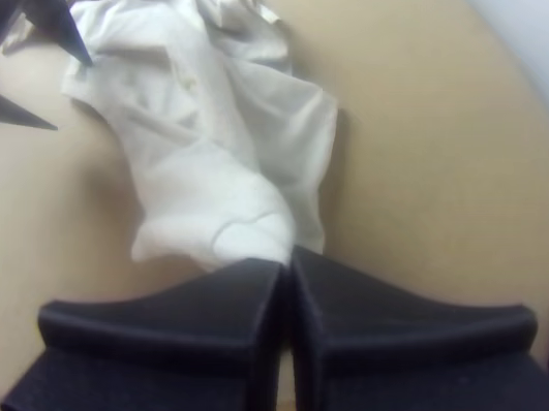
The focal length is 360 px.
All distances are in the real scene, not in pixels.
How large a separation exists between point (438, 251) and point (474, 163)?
10.2 centimetres

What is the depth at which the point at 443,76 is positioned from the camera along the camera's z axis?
337mm

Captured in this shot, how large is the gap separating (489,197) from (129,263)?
341 millimetres

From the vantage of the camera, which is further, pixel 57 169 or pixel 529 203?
pixel 529 203

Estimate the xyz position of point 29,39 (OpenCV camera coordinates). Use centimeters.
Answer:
(-27.7, -17.3, 29.3)

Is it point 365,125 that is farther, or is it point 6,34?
point 365,125

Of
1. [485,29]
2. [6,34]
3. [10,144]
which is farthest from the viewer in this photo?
[485,29]

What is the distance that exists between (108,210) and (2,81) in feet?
0.668

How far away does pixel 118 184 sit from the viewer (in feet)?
0.916

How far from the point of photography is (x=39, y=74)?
288mm

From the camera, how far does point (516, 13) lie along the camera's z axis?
386mm

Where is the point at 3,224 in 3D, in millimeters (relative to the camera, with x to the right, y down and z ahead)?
(-249, 26, 258)

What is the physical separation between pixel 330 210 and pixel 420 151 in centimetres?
10.9

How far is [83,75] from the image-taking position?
0.259 metres

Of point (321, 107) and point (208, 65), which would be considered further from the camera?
point (321, 107)

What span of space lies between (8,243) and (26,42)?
0.218 meters

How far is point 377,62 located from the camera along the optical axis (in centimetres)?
33.0

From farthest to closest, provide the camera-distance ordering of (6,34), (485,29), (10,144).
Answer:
(485,29) → (10,144) → (6,34)

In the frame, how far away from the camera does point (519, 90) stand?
351mm

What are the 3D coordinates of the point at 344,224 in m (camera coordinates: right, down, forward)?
(0.058, 0.017, 0.293)

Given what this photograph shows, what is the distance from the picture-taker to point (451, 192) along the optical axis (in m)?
0.310

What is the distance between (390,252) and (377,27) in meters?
0.240

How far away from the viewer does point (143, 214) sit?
0.277 metres
